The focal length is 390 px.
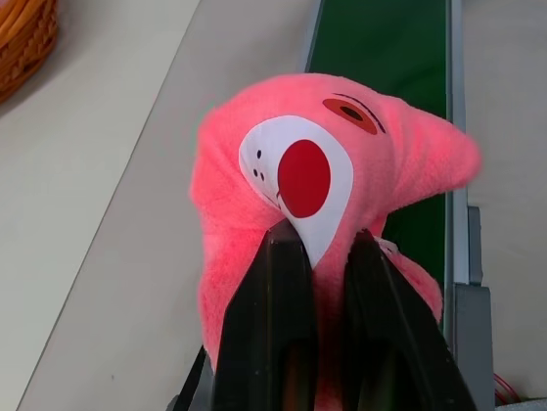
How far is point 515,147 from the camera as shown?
0.828 feet

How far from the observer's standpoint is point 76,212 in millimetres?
285

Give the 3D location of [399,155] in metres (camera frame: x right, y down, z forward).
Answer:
(0.031, -0.013, 0.096)

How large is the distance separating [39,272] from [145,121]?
138mm

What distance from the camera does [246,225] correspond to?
0.106 meters

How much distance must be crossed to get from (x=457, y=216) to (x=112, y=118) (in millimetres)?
279

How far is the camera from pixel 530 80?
273mm

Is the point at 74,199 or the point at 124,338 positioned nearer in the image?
the point at 124,338

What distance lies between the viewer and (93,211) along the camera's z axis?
0.929ft

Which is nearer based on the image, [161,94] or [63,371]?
[63,371]

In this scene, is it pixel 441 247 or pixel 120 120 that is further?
pixel 120 120

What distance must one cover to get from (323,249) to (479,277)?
0.337 ft

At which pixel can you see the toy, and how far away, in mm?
(318,174), 80 mm

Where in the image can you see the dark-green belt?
(385, 28)

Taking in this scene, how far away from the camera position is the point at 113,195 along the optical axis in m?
0.288

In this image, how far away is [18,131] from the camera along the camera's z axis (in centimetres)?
33.1

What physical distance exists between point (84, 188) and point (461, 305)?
0.268 meters

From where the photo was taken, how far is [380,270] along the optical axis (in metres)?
0.066

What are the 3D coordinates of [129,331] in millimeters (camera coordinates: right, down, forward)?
(-89, 78, 238)
